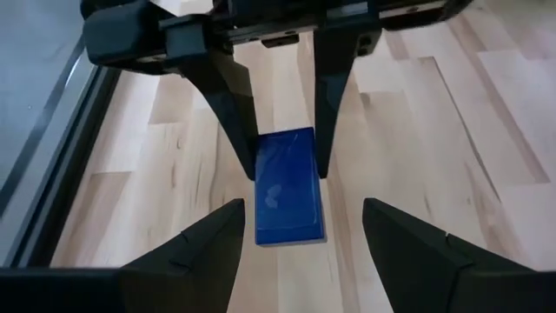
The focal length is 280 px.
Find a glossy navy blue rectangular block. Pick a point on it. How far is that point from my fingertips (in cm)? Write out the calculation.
Where the fingertips would meet: at (306, 208), depth: about 11.0 cm
Glossy navy blue rectangular block: at (288, 211), depth: about 14.0 cm
Forward = object depth - fingertip depth = 14.0 - 11.0 = 3.0 cm
Right of the fingertips: about -0.6 cm
Down from the fingertips: about 0.7 cm
Straight-line distance = sqrt(forward^2 + right^2 + down^2) = sqrt(3.0^2 + (-0.6)^2 + 0.7^2) = 3.1 cm
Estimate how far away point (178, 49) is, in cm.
13.7
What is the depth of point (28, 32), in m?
1.95
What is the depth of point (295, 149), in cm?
15.3
